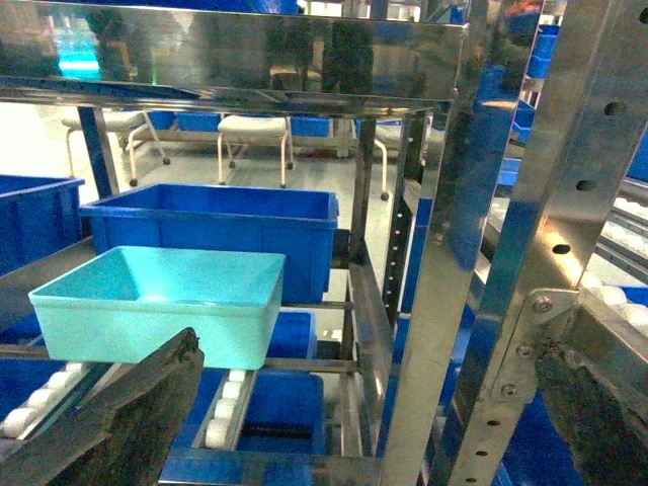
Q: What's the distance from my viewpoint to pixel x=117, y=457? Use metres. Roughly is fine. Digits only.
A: 0.07
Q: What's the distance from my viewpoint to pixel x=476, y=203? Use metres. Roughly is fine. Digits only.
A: 0.25
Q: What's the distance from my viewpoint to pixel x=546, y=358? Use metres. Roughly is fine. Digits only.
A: 0.10
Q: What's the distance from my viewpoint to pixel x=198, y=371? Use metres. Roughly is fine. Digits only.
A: 0.10
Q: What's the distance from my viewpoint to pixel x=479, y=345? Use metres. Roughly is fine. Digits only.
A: 0.37
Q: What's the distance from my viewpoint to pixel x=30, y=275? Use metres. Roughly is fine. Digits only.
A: 0.78
